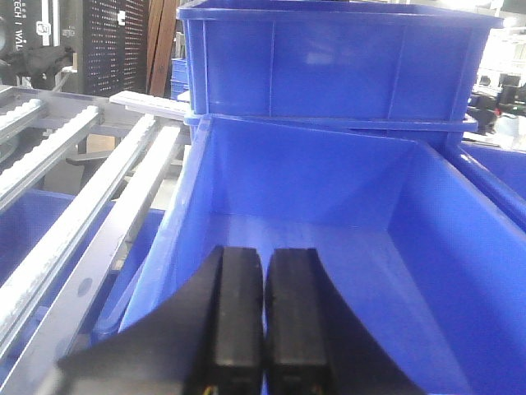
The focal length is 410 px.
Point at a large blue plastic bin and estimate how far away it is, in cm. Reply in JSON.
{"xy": [265, 58], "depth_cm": 59.9}
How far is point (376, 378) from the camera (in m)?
0.07
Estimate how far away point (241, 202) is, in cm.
64.8
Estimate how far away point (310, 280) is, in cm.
9.9
